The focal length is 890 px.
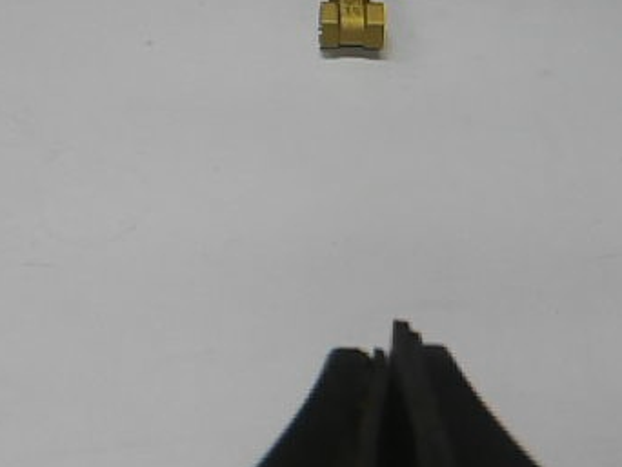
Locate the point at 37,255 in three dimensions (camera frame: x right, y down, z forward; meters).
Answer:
(-0.115, 0.009, 0.389)

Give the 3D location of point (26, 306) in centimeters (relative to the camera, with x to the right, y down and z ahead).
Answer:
(-11.4, 2.9, 37.4)

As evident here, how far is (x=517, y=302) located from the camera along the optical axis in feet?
1.250

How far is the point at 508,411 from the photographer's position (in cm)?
35.0

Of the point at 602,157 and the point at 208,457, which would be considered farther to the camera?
the point at 602,157

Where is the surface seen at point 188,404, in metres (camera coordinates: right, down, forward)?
(-0.046, 0.065, 0.348)

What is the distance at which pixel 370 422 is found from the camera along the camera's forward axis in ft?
0.320

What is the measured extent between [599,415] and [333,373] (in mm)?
267

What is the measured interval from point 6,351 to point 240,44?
207 millimetres

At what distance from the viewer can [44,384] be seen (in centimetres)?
35.2

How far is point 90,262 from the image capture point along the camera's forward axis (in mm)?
388

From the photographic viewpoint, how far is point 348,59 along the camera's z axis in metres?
0.478

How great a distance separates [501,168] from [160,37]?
19.4cm

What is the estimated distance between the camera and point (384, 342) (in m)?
0.369

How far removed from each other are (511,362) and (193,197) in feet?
0.528

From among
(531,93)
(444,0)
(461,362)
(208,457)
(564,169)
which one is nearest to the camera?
(208,457)

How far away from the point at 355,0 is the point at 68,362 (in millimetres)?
237

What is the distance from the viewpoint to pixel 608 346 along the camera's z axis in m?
0.368

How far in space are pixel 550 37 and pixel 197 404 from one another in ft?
0.955

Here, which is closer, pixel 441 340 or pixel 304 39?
pixel 441 340

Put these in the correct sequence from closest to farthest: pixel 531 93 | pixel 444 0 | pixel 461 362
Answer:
pixel 461 362
pixel 531 93
pixel 444 0

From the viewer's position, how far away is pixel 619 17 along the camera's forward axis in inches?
20.05

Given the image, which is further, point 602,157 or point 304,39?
point 304,39
